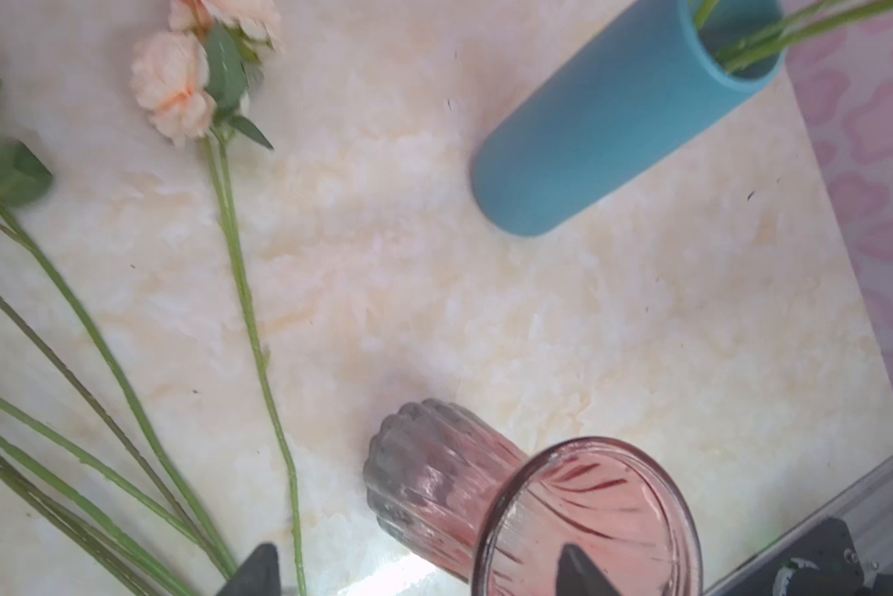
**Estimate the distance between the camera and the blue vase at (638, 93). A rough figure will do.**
240 mm

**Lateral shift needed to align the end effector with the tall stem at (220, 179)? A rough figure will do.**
148 mm left

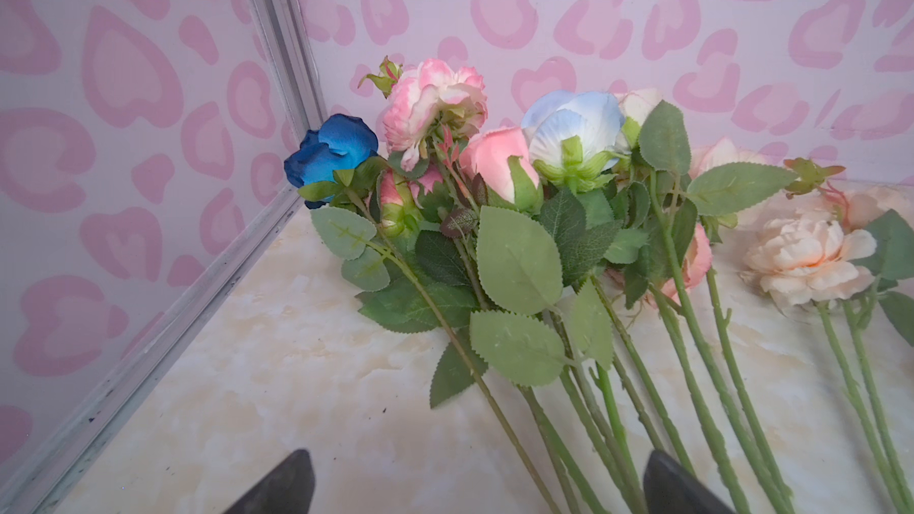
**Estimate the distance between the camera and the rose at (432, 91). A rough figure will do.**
223 mm

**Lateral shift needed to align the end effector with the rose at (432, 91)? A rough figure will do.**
25 mm left

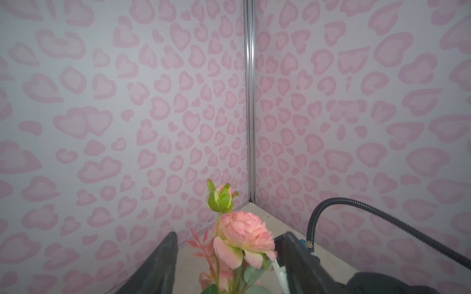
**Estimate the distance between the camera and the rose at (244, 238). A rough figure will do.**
158 mm

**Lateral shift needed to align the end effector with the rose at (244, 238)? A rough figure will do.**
16 mm right

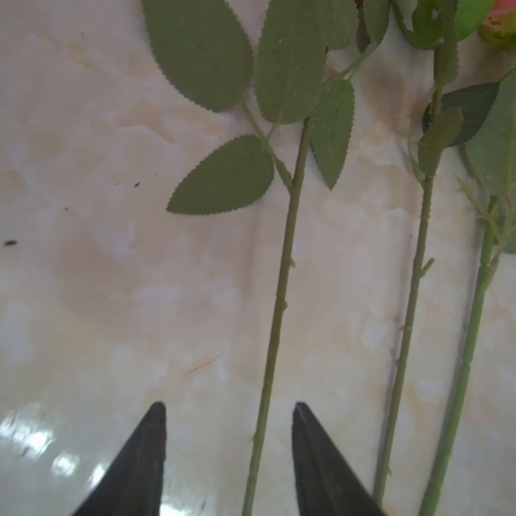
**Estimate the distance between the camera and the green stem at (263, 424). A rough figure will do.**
152 mm

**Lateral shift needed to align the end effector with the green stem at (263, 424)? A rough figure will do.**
20 mm right

